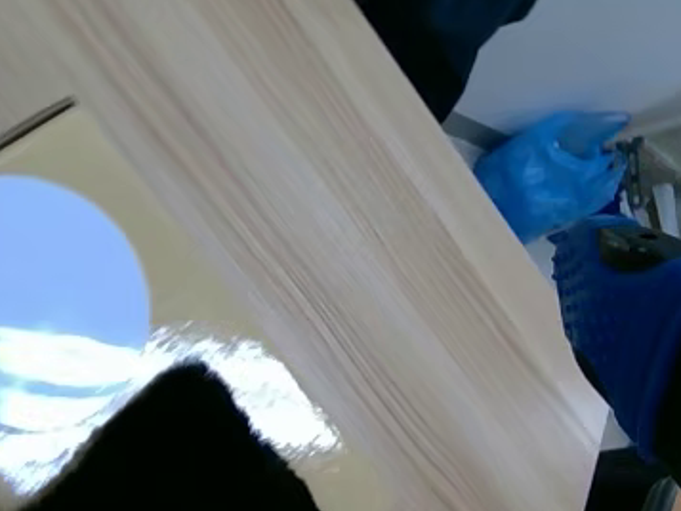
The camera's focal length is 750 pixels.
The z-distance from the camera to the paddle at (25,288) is 0.204 m.
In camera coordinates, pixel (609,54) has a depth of 1.723 m.
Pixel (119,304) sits 0.220 m from the camera.
